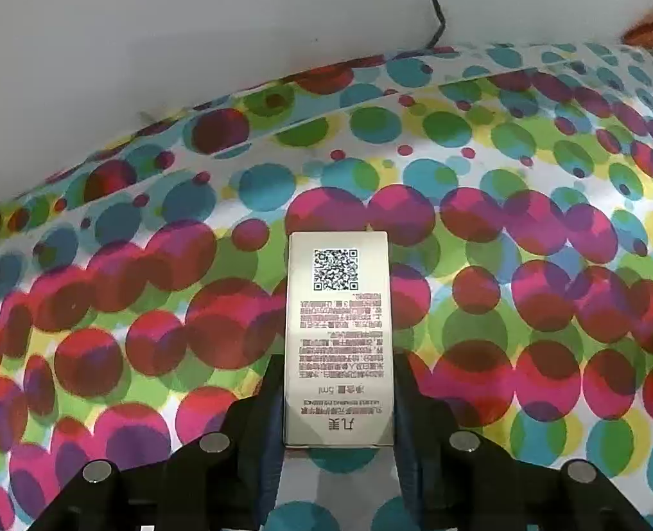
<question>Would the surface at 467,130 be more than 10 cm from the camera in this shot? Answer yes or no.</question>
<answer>Yes.</answer>
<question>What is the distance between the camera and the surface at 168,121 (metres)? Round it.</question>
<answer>0.18</answer>
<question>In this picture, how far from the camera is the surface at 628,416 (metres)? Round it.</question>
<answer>0.11</answer>
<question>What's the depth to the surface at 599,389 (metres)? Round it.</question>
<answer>0.12</answer>
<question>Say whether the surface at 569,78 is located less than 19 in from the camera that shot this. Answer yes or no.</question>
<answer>Yes.</answer>
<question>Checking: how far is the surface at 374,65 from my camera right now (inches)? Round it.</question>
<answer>8</answer>
